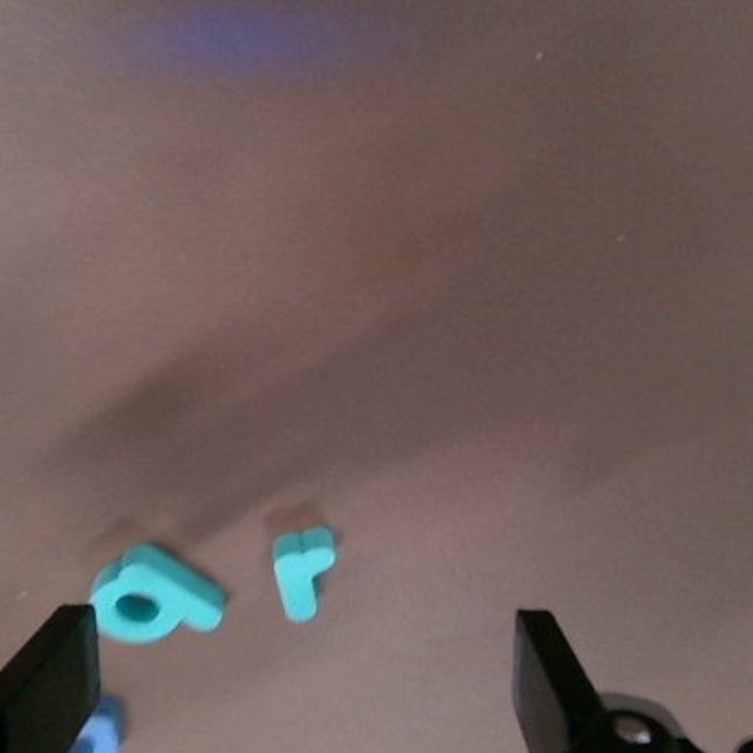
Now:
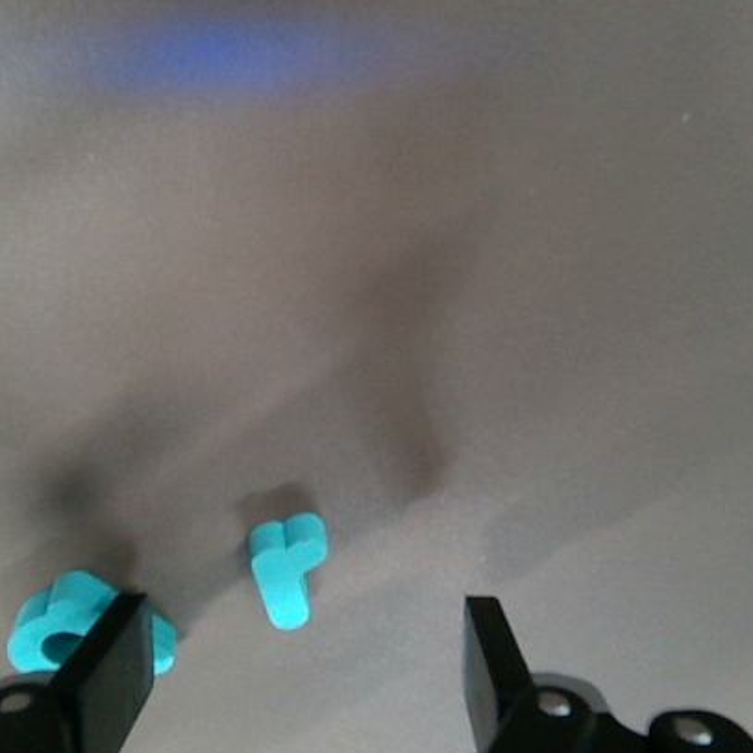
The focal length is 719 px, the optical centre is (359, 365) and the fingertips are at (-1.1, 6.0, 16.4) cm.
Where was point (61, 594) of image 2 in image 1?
[131, 561]
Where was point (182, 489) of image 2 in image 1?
[228, 471]
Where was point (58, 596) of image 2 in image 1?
[128, 563]
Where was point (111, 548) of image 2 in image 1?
[171, 525]
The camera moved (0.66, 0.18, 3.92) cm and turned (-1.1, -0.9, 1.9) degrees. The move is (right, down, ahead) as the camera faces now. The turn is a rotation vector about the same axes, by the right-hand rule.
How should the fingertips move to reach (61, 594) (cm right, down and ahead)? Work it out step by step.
Same point in image 1: (131, 561)
Lens distortion: small
Corrected for the turn = (131, 561) rotated by (1.1, 0.9, -1.9) degrees = (151, 553)
Disparity in x = 151 - 61 = 90 px
Pixels from centre = 151 - 359 = -208 px
Depth = (focal length · move right - pixels from centre · move ahead) / disparity = (719 · 0.66 - (-208) · 3.92) / 90 = (474.54 - (-815.36)) / 90 = 1289.9 / 90 = 14.3 cm
Right of the camera = (x - centre x) · depth / focal length = (61 - 359) · 14.3 / 719 = -5.9 cm
Down from the camera = (y - centre y) · depth / focal length = (594 - 365) · 14.3 / 719 = 4.6 cm
From the fingertips = (right, down, depth) - fingertips = (-5.9, 4.6, 14.3) - (-1.1, 6.0, 16.4) = (-4.8, -1.4, -2.1) cm
Is that point where the fingertips would close? maybe
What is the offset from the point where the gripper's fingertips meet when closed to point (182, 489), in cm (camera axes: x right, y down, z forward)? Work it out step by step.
Same point in image 1: (228, 471)
Lens distortion: small
Corrected for the turn = (228, 471) rotated by (1.1, 0.9, -1.9) degrees = (243, 461)
Disparity in x = 243 - 182 = 61 px
Pixels from centre = 243 - 359 = -116 px
Depth = (focal length · move right - pixels from centre · move ahead) / disparity = (719 · 0.66 - (-116) · 3.92) / 61 = (474.54 - (-454.72)) / 61 = 929.26 / 61 = 15.2 cm
Right of the camera = (x - centre x) · depth / focal length = (182 - 359) · 15.2 / 719 = -3.7 cm
Down from the camera = (y - centre y) · depth / focal length = (489 - 365) · 15.2 / 719 = 2.6 cm
From the fingertips = (right, down, depth) - fingertips = (-3.7, 2.6, 15.2) - (-1.1, 6.0, 16.4) = (-2.6, -3.4, -1.2) cm
Is that point where the fingertips would close? no
